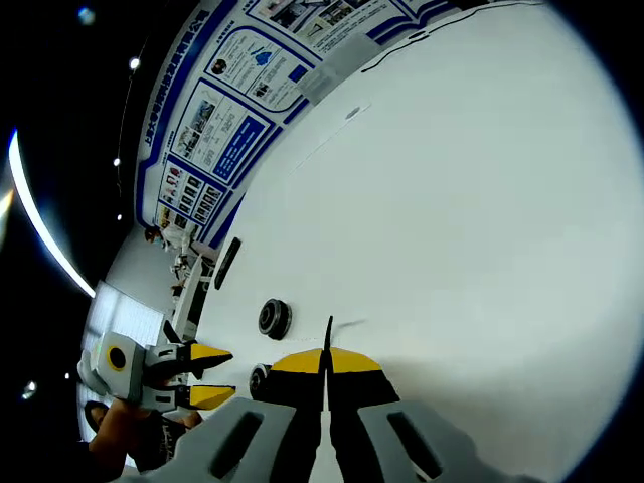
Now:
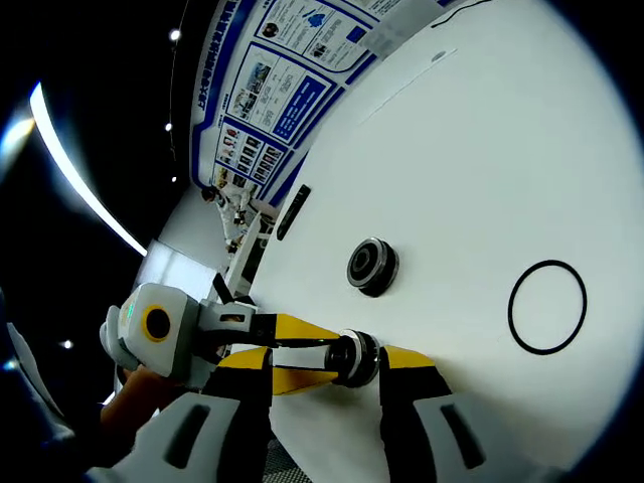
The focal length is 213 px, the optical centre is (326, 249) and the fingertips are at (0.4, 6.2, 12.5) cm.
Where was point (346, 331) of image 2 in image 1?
[258, 365]
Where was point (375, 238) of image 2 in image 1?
[274, 300]
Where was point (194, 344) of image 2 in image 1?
[144, 377]
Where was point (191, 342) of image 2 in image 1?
[142, 375]
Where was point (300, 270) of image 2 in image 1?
[232, 317]
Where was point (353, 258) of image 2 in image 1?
[261, 313]
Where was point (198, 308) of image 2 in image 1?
[144, 351]
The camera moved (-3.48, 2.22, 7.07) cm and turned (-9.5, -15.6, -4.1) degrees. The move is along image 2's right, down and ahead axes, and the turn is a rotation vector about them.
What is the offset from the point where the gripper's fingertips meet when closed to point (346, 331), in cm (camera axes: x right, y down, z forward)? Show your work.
In image 1: (258, 365)
Lens distortion: too large to triangulate
Depth ~ 14.0 cm
Right of the camera ~ 1.4 cm
Down from the camera ~ 5.7 cm
Offset = (right, down, depth) - fingertips = (1.4, 5.7, 14.0) - (0.4, 6.2, 12.5) = (1.0, -0.5, 1.5) cm
Between the fingers? maybe
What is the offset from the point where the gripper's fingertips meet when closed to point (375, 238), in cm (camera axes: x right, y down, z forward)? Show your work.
In image 1: (274, 300)
Lens distortion: too large to triangulate
Depth ~ 16.1 cm
Right of the camera = (x - centre x) * depth / focal length = (375 - 326) * 16.1 / 213 = 3.7 cm
Down from the camera = (y - centre y) * depth / focal length = (238 - 249) * 16.1 / 213 = -0.8 cm
Offset = (right, down, depth) - fingertips = (3.7, -0.8, 16.1) - (0.4, 6.2, 12.5) = (3.3, -7.0, 3.6) cm
Between the fingers? no
